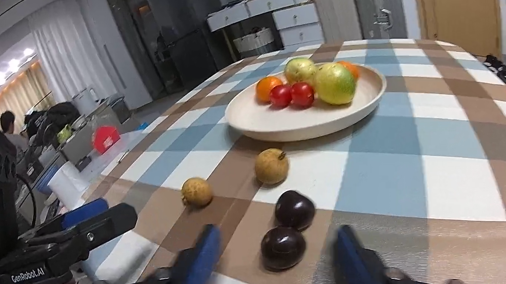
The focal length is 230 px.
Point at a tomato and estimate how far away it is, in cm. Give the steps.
Position in the image: (302, 93)
Edges: (291, 94), (314, 94)
Size in the image = 314 - 291 = 23 px
True size ~ 2.7 cm
Distance from the camera = focal length * true size / size in the image = 230 * 2.7 / 23 = 27.0 cm
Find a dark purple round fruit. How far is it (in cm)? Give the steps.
Position in the image: (282, 245)
Edges: (261, 248), (305, 248)
Size in the image = 305 - 261 = 44 px
True size ~ 2.5 cm
Distance from the camera = focal length * true size / size in the image = 230 * 2.5 / 44 = 13.1 cm
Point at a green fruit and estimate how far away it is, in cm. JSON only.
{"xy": [335, 85], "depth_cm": 22.6}
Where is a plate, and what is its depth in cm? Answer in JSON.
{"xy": [261, 121], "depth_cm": 27.4}
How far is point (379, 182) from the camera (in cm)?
15.7
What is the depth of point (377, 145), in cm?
18.9
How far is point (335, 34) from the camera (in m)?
1.470
